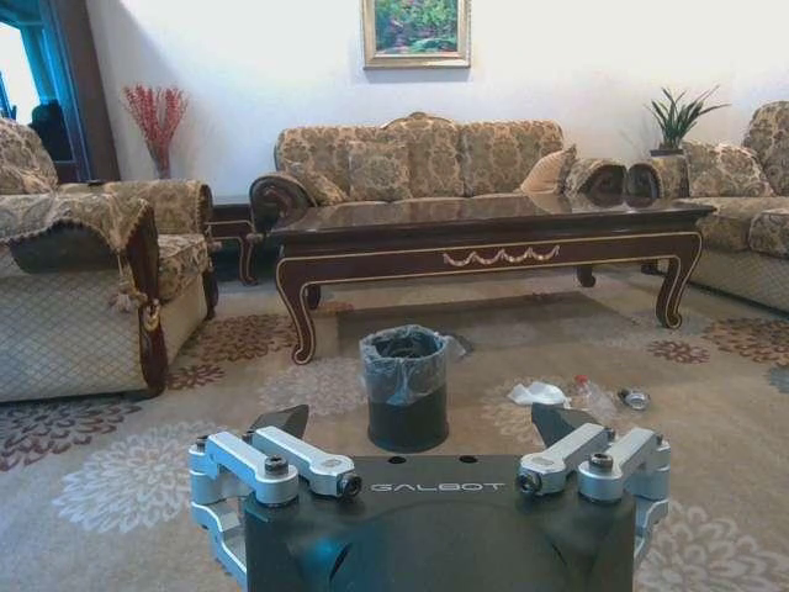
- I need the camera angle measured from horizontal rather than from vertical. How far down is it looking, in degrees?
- About 16°.
